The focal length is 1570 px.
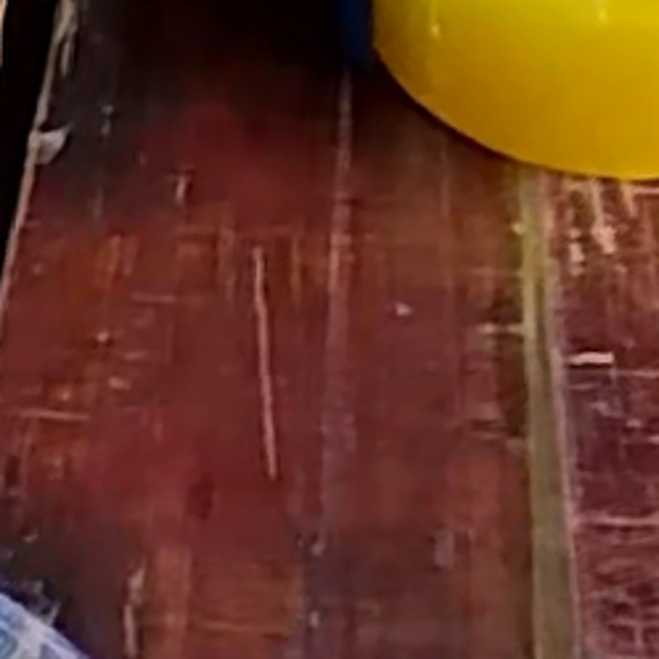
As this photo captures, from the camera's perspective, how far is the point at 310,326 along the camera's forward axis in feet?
1.211

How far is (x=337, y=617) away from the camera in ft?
1.064

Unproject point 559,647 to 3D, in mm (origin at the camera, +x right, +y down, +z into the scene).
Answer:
(46, 64, 322)

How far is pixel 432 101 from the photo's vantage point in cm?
40.4

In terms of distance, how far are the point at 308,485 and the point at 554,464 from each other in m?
0.054

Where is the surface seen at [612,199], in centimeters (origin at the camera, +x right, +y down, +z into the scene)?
(7.0, -3.2, 39.1)

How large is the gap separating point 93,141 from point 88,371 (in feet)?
0.237

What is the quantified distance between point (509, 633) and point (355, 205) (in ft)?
0.385

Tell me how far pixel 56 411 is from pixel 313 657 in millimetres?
82

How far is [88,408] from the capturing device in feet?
1.160

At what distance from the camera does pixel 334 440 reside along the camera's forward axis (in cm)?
34.9

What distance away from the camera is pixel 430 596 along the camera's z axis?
12.88 inches

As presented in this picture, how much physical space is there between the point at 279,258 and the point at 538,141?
0.234 ft

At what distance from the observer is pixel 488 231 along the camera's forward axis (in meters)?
0.385

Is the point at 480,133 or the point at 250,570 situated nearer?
the point at 250,570

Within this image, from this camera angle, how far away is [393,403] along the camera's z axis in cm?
35.6

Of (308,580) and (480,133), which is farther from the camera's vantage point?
(480,133)

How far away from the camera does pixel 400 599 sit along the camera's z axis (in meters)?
0.326

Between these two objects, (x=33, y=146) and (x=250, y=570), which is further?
(x=33, y=146)

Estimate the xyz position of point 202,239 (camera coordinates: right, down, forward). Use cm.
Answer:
(-3.1, -2.2, 38.1)

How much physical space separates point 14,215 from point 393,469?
0.380 ft
